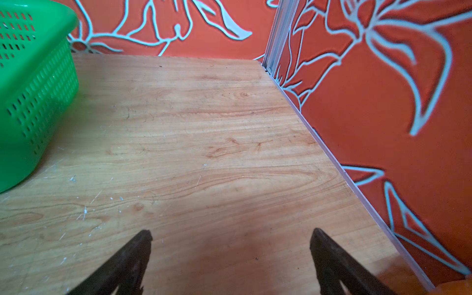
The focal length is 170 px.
Going 30 cm along the direction the fingers point: short of the green basket at pixel (38, 75) still?
Options: No | Yes

No

From the wrist cam's point of view, where is the green basket at pixel (38, 75) relative to the gripper's aim, horizontally and vertically?
Options: right: 21 cm, down: 7 cm | left: 21 cm, up: 7 cm | left: 21 cm, down: 7 cm | right: 21 cm, up: 7 cm

left: 21 cm, up: 7 cm

